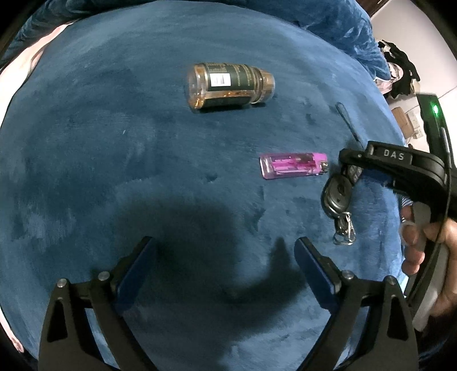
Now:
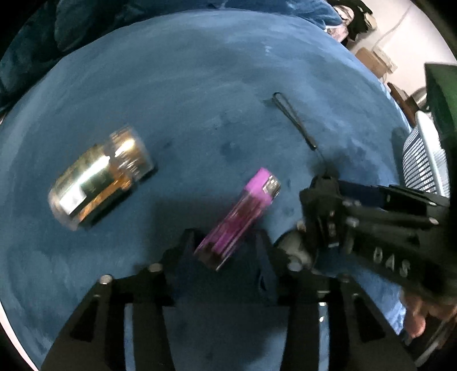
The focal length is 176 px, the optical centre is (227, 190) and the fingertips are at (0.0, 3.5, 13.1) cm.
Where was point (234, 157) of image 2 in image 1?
[312, 123]
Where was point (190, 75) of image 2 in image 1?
[284, 66]
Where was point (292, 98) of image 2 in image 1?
[346, 110]
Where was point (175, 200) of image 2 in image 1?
[276, 125]
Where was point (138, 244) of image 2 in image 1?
[245, 138]
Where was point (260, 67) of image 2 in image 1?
[327, 84]
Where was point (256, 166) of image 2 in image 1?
[323, 133]
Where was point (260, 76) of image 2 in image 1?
[327, 89]
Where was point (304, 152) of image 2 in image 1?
[350, 140]
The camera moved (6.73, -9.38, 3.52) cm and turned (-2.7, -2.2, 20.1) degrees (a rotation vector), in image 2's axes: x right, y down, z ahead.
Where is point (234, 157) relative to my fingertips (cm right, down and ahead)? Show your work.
Match in image 1: (312, 123)
Lens distortion: too large to triangulate
Estimated depth ~ 13.9 cm
Right of the camera = (x - centre x) * depth / focal length = (234 - 227) * 13.9 / 176 = 0.6 cm
Down from the camera = (y - centre y) * depth / focal length = (157 - 190) * 13.9 / 176 = -2.6 cm
From the fingertips = (right, down, depth) - fingertips = (0.6, -2.6, 13.9) - (0.0, 3.5, 13.1) = (0.6, -6.1, 0.8) cm
Would the fingertips close on that exact spot? no
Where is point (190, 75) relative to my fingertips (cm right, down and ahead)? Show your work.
Match in image 1: (284, 66)
Lens distortion: too large to triangulate
Estimated depth ~ 17.0 cm
Right of the camera ~ -4.3 cm
Down from the camera ~ -13.4 cm
From the fingertips = (right, down, depth) - fingertips = (-4.3, -13.4, 17.0) - (0.0, 3.5, 13.1) = (-4.3, -16.9, 3.9) cm
Would the fingertips close on that exact spot? no
